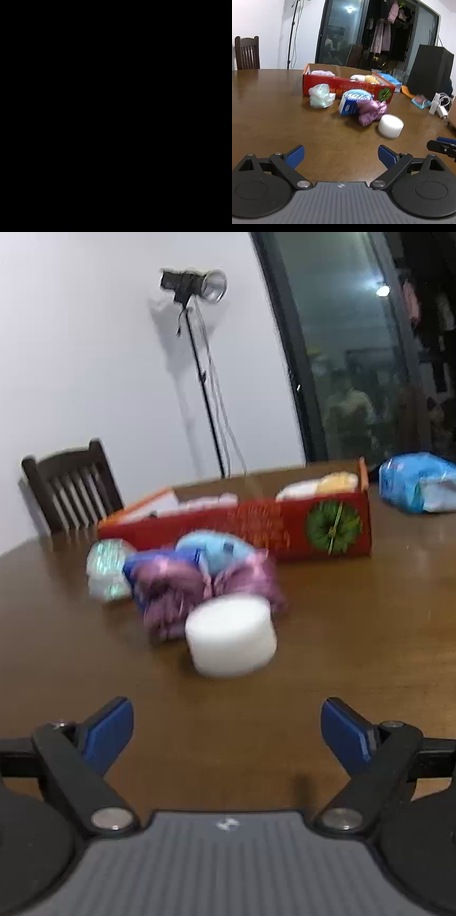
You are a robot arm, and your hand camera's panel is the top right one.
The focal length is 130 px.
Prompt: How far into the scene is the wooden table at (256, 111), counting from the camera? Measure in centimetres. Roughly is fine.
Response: ~28 cm.

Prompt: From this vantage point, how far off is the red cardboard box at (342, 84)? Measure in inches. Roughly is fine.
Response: ~16 in.

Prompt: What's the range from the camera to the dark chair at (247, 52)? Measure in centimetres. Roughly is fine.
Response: ~73 cm.

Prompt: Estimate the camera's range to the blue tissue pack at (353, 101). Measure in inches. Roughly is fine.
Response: ~12 in.

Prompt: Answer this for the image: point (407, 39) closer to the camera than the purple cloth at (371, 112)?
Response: No.

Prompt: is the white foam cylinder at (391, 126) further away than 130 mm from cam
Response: Yes.

